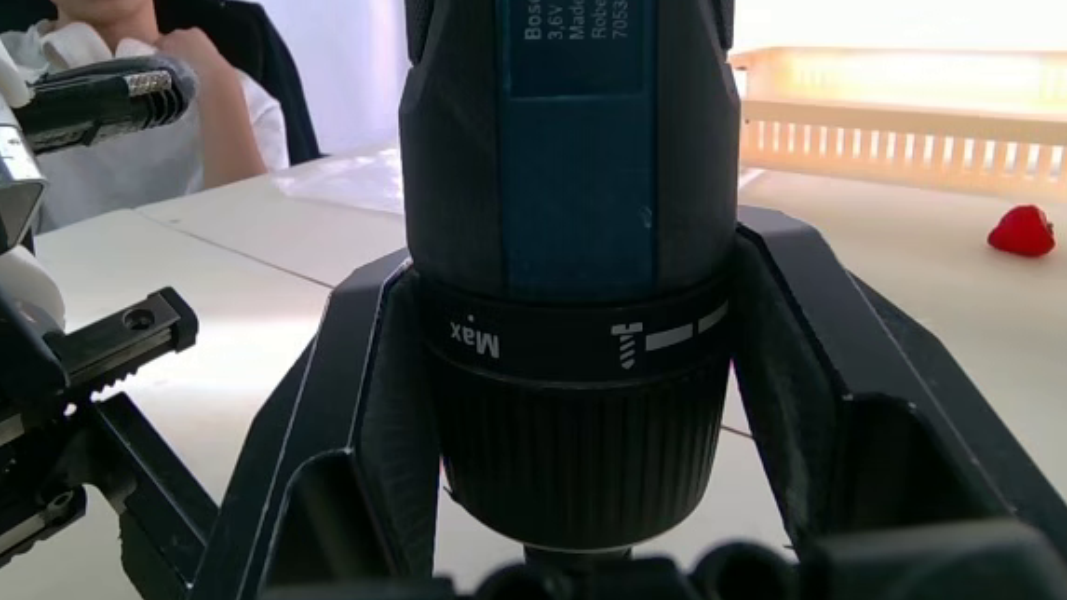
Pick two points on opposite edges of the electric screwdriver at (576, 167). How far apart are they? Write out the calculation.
Actual size ≈ 3.5 cm
Endpoints: (403, 167), (736, 167)
Apparent size = 736 - 403 = 333 px
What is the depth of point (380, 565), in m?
0.06
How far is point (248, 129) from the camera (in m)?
0.95
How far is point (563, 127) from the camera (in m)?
0.07
